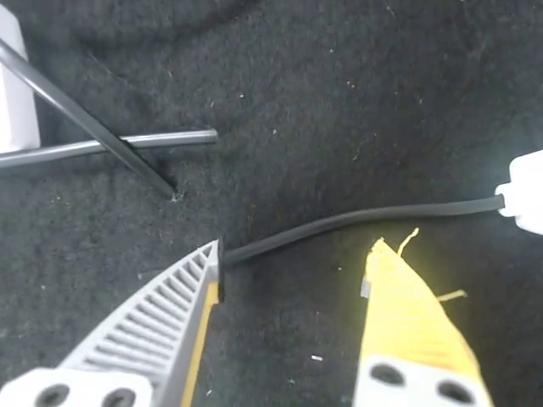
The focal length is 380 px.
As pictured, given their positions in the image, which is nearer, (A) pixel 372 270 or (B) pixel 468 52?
(A) pixel 372 270

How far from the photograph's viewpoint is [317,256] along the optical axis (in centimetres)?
14.7

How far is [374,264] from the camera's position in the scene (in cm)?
11.9

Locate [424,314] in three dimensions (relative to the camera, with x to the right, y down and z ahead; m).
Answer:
(0.040, 0.028, 0.095)

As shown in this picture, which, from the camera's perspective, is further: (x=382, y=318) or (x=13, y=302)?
(x=13, y=302)

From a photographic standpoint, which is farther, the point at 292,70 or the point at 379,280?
the point at 292,70

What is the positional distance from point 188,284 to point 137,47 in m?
0.09

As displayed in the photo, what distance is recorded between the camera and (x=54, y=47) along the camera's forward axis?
145 millimetres

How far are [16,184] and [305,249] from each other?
0.361 ft

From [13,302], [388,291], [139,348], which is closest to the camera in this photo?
[139,348]

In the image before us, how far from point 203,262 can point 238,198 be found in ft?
0.12

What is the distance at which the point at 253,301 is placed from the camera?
146mm

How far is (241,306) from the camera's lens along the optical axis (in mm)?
146

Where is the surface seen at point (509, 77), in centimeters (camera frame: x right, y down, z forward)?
(9.7, -4.7, 15.1)

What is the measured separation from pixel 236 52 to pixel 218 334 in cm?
10.7

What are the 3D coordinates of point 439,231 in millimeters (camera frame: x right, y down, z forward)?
(68, 13, 150)

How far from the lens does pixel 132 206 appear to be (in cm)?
14.4

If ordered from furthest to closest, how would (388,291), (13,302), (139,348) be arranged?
(13,302), (388,291), (139,348)

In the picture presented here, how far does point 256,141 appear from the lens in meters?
0.14

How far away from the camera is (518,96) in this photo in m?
0.15

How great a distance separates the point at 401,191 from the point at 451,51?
0.06m

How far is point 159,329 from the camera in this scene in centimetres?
8.9

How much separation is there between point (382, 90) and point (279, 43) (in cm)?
4.3
